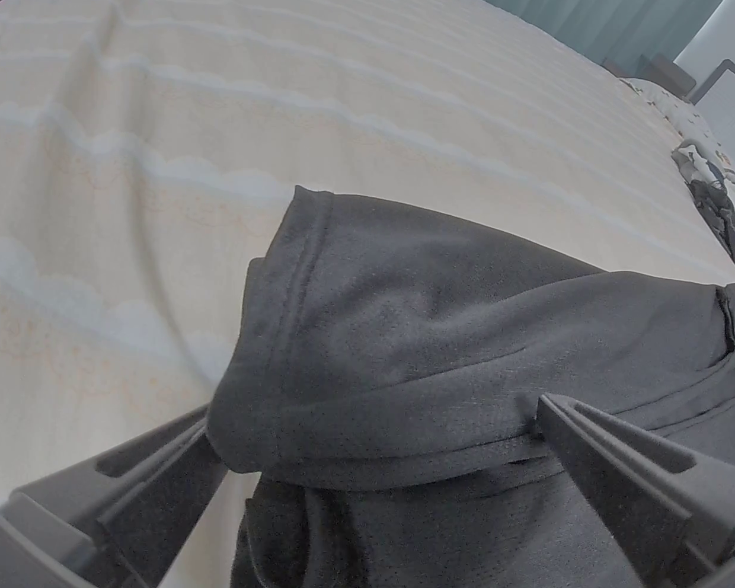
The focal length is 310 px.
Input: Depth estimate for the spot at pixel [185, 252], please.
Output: 0.105 m
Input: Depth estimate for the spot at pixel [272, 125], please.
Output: 0.146 m
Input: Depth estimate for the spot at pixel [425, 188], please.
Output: 0.156 m
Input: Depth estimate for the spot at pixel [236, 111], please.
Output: 0.144 m
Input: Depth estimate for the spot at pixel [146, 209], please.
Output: 0.106 m
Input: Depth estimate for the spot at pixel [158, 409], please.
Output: 0.081 m
